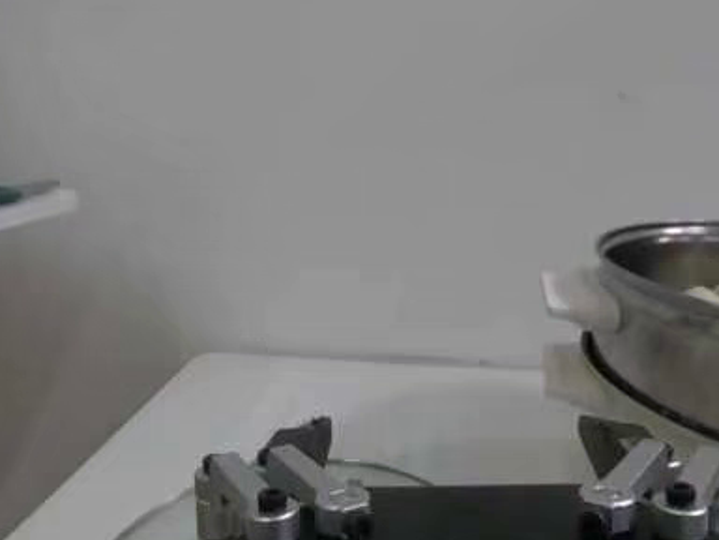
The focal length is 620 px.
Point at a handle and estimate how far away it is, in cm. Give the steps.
Pixel: (579, 302)
Edges: (545, 299), (613, 299)
Apparent size = 613 - 545 = 68 px
Physical size ≈ 4.2 cm
Depth = focal length × physical size / apparent size = 620 × 4.2 / 68 = 38.3 cm
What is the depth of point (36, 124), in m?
0.720
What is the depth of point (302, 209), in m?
0.727
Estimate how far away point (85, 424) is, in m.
0.833
